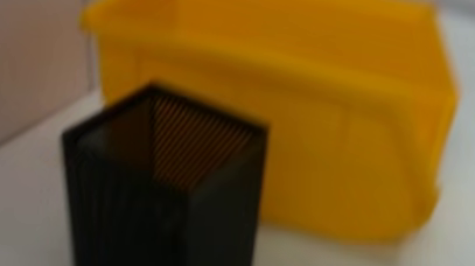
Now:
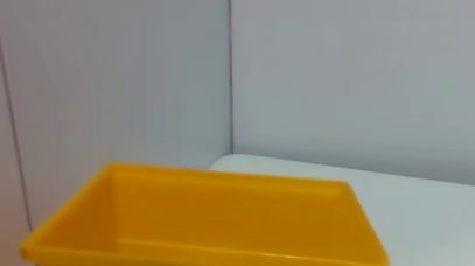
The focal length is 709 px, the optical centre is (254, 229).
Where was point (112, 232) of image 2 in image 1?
[173, 21]
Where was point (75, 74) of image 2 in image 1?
out of view
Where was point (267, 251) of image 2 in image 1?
[332, 63]
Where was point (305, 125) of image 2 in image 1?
out of view
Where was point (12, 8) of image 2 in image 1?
out of view
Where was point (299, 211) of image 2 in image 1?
[374, 23]
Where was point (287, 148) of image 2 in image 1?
out of view
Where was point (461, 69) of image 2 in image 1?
out of view
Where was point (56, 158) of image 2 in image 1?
out of view
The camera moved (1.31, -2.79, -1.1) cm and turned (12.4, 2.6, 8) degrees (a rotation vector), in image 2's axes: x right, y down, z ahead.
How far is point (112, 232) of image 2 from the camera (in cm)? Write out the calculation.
Same point in image 1: (173, 21)
Lens distortion: small
Corrected for the turn = (173, 21) rotated by (-12.4, -2.6, -8) degrees = (127, 194)
Disparity in y = 194 − 232 = -38 px
Pixels from centre = 194 − 229 = -35 px
Depth = (focal length × move down − pixels from centre × move ahead) / disparity = (709 × (-2.79) − (-35) × (-1.1)) / (-38) = (-1978.11 − 38.5) / (-38) = -2016.61 / (-38) = 53.1 cm
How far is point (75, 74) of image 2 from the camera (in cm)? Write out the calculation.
Same point in image 1: out of view, so can't triangulate
Estimated depth ≈ 57.7 cm
